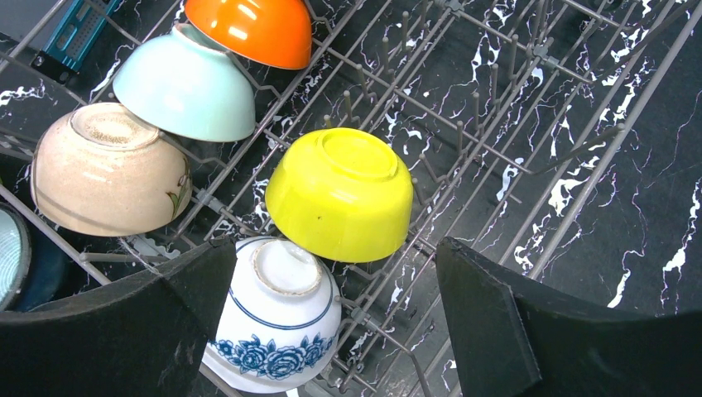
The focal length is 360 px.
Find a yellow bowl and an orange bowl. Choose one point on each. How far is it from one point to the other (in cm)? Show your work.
Yellow bowl: at (339, 196), depth ≈ 22.6 cm
Orange bowl: at (262, 28), depth ≈ 29.4 cm
Offset in the image plane ≈ 15.4 cm
Depth offset = 29.4 - 22.6 = 6.8 cm
Total distance = √(offset in the image plane² + depth offset²) = √(15.4² + 6.8²) = 16.8 cm
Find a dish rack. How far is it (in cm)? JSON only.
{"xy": [530, 61], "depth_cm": 39.5}
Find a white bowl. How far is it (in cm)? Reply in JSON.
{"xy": [271, 349], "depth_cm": 21.5}
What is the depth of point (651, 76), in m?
0.383
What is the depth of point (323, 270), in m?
0.255
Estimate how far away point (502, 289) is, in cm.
8.8
